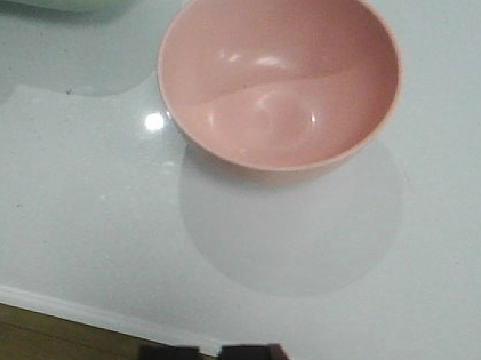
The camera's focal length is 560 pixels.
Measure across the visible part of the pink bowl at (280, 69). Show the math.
Actual span ≈ 13.4 cm
Edges: (158, 73), (400, 73)
Span in pixels = 400 − 158 = 242 px
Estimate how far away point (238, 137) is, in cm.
36.2
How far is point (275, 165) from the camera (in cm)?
34.6
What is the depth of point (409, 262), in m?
0.328
